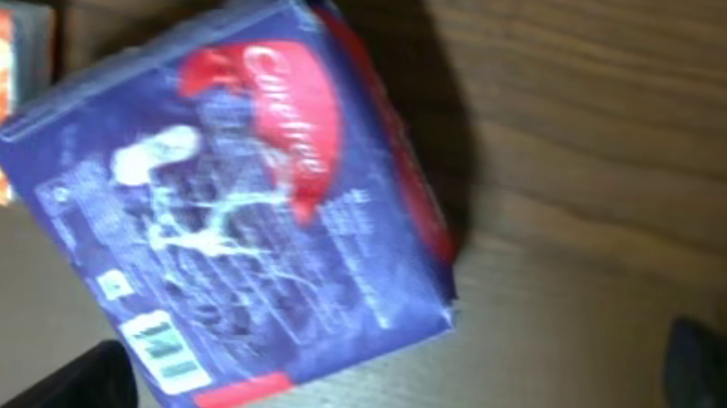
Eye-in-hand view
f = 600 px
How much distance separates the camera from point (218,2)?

0.219 m

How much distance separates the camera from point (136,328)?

0.207 m

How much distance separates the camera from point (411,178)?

0.191 m

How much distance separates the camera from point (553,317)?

0.254 m

